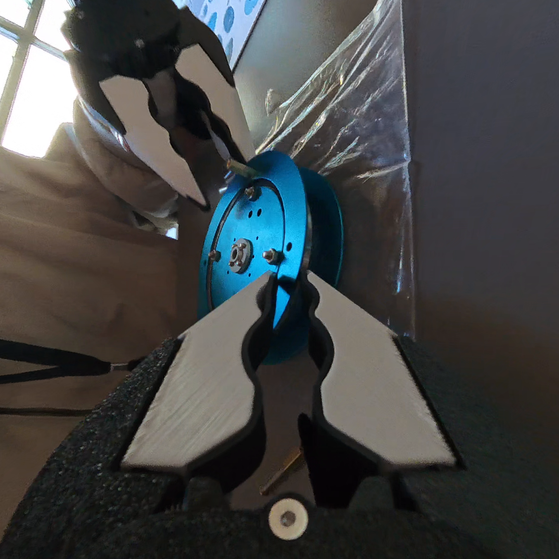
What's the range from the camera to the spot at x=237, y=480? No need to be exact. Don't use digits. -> Three inches
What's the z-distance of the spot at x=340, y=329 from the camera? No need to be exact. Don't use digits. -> Four inches
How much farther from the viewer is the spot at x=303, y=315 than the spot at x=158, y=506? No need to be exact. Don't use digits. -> Four inches
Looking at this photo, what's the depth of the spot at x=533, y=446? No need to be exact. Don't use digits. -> Three inches
